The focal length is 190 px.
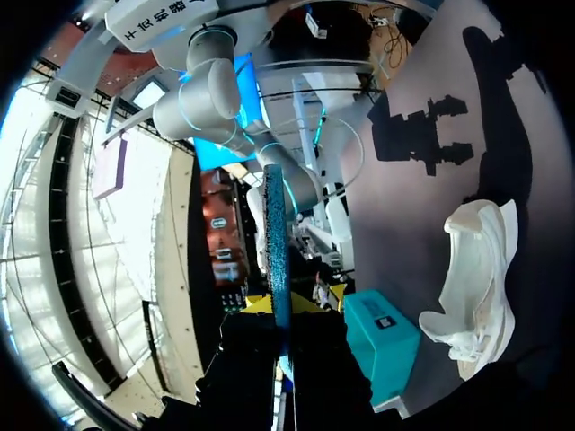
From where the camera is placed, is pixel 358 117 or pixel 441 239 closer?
pixel 441 239

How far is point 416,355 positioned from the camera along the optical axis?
1.087 feet

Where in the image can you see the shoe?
[475, 268]

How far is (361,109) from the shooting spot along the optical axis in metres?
1.93

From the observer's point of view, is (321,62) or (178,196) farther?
(178,196)

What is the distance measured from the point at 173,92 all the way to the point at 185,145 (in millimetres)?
6324

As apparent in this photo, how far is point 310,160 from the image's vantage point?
7.175 ft

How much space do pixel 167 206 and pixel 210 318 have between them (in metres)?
4.25

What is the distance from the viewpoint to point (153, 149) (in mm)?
4080

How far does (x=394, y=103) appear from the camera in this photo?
0.35 m

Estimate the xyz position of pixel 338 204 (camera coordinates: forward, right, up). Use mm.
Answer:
(1472, 415, 124)

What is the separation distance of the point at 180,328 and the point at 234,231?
4.12 metres

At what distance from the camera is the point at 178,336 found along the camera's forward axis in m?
4.39

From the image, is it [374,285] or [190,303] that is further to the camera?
[190,303]

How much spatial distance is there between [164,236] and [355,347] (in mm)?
5687

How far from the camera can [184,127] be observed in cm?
31.2

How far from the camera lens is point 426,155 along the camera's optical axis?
0.30 m

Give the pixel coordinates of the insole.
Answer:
[276,234]

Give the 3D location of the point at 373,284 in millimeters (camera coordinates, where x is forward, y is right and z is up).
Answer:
(712, 369, -272)
